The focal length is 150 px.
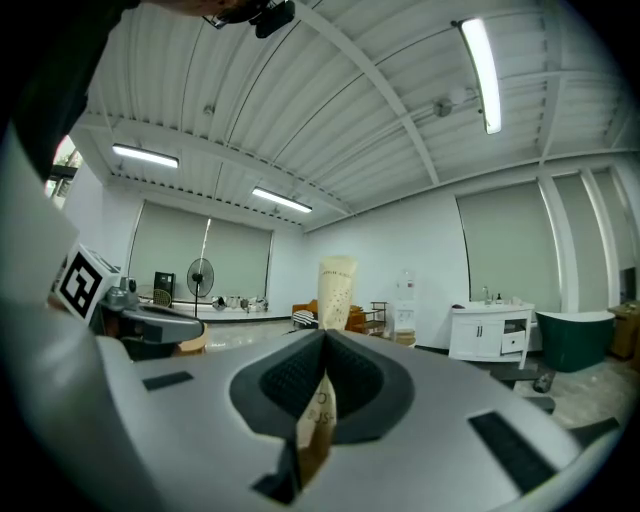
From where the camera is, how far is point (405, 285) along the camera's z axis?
6.920 feet

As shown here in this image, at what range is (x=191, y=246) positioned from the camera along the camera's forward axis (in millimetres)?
3036

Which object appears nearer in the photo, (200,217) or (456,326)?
(456,326)

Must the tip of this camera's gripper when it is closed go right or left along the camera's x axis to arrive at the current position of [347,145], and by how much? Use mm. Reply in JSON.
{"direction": "right", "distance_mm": 331}

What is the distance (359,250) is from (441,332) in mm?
2255

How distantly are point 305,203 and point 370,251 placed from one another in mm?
1902

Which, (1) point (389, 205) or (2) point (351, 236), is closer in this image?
(1) point (389, 205)

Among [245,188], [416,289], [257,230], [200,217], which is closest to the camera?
[416,289]

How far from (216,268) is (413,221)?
15.072 feet

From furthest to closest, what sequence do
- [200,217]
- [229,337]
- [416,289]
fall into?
[200,217], [229,337], [416,289]

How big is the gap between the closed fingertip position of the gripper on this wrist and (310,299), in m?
4.340

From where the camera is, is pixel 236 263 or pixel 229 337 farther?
pixel 236 263

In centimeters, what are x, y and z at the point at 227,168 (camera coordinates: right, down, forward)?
(-174.8, -155.9, 223.7)

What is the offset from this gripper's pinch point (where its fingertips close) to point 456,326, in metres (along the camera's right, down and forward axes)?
(1.627, 0.829, 1.284)

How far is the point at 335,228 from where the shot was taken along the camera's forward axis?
159.80 inches

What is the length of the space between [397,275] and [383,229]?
0.994m

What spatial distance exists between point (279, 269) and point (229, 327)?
2.046 m

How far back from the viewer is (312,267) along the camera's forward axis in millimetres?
4429

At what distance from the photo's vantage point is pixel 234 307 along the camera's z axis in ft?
11.038

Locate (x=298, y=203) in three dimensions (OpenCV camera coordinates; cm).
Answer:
(-49.7, -99.1, 281.3)

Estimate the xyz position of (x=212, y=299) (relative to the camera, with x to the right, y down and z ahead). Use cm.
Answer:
(-277.4, 111.7, 316.8)

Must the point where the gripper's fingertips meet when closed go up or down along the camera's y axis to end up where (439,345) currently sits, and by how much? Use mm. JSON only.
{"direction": "down", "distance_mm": 1384}

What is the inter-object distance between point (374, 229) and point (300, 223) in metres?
2.545

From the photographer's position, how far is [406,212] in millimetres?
2672

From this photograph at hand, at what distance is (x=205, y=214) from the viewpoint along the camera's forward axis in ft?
10.785

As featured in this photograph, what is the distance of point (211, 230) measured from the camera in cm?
338.4

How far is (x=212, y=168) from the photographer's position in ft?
7.137
